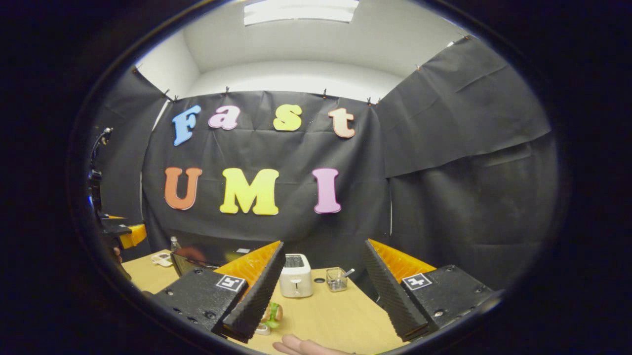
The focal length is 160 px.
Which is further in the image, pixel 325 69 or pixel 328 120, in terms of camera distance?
pixel 325 69

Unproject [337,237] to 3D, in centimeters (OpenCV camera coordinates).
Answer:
(12.7, 41.5, 96.0)

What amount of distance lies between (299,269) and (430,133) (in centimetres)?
95.5

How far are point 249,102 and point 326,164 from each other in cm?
78.3

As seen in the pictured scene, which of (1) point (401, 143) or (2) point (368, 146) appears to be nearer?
(1) point (401, 143)

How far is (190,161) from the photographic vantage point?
2.615 ft

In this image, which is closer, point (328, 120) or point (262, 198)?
point (262, 198)

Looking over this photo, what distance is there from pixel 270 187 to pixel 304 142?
405mm

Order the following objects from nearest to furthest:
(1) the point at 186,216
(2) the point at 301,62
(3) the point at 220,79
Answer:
(1) the point at 186,216 → (3) the point at 220,79 → (2) the point at 301,62

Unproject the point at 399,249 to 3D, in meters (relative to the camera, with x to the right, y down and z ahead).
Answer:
(0.548, 0.522, 0.879)

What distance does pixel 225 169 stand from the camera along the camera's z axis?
0.872 metres

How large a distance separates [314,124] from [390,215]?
2.952 ft

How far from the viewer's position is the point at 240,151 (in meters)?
0.913

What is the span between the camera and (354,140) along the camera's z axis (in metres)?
1.080

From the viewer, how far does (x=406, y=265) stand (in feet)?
0.273

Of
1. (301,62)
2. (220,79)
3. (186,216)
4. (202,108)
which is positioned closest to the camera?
(186,216)

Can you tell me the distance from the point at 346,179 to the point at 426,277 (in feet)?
3.199

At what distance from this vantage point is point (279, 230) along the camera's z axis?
0.864 metres

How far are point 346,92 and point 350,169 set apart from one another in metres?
0.818

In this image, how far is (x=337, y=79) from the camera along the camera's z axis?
1576mm

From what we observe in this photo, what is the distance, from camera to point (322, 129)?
1.060 meters

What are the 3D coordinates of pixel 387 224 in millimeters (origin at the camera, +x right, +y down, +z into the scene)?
(490, 345, 1009)

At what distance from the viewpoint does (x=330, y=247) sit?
0.934 meters
